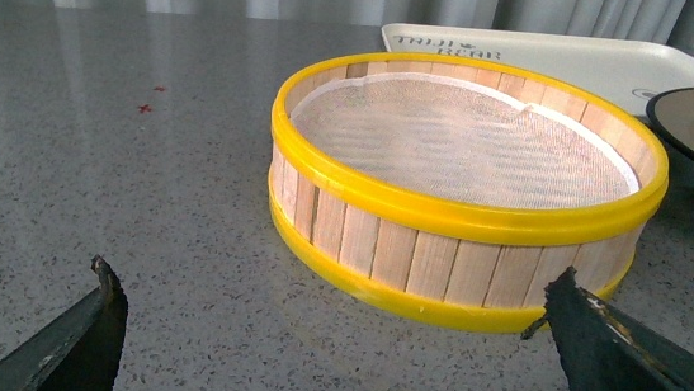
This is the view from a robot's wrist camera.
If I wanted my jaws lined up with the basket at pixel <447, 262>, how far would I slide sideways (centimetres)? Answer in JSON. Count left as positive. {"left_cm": -6.1}
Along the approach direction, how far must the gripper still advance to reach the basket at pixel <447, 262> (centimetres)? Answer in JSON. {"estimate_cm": 9.9}
